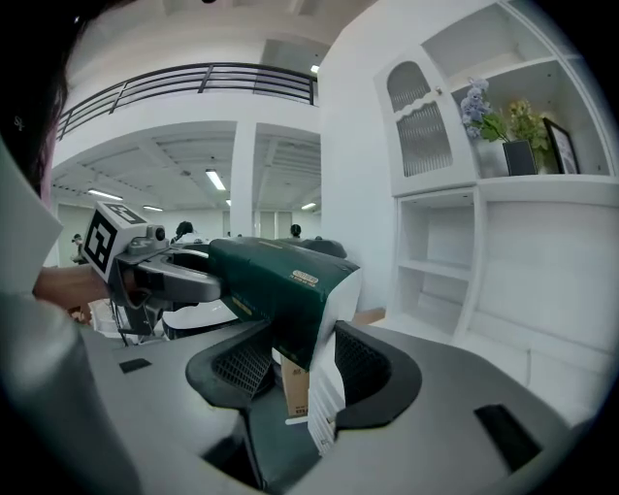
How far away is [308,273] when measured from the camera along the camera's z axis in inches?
4.04

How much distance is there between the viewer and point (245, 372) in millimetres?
71

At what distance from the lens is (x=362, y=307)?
1.038m

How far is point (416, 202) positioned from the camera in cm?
48.2

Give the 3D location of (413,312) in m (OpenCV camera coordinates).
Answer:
(0.487, 0.302, 0.570)

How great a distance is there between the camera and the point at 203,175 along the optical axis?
9.626ft

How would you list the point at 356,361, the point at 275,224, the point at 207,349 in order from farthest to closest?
the point at 275,224 → the point at 356,361 → the point at 207,349

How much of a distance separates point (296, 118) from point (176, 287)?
2141 mm

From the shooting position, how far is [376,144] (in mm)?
841

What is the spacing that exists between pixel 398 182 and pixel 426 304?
0.587 metres

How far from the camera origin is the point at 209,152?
2127 millimetres

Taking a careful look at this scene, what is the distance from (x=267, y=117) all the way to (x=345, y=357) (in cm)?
211.2

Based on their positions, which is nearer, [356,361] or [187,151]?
[356,361]

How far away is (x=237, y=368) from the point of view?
64 mm

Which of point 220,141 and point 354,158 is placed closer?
point 354,158

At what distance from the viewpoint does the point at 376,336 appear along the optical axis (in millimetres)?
75

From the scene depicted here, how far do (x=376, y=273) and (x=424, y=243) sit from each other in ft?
1.289

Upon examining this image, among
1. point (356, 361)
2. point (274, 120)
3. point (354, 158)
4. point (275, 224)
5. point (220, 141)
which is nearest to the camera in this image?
point (356, 361)

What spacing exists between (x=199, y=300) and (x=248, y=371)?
8.7 centimetres

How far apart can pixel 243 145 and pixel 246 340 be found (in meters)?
1.812

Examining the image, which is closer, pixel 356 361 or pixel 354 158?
pixel 356 361

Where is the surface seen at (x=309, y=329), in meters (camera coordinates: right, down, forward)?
(0.000, 0.054, 0.090)

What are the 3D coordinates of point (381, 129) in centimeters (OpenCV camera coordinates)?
(49.2, -80.1, 77.8)
